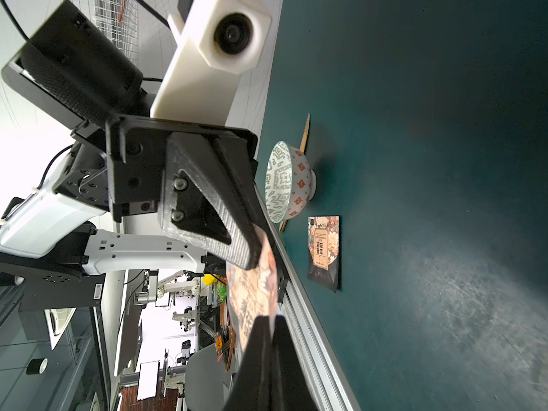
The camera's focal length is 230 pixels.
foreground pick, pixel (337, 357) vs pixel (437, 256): pixel (437, 256)
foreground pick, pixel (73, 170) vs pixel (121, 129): pixel (121, 129)
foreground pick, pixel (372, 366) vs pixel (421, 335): pixel (421, 335)
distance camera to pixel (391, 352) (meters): 0.210
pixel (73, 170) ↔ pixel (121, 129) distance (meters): 0.157
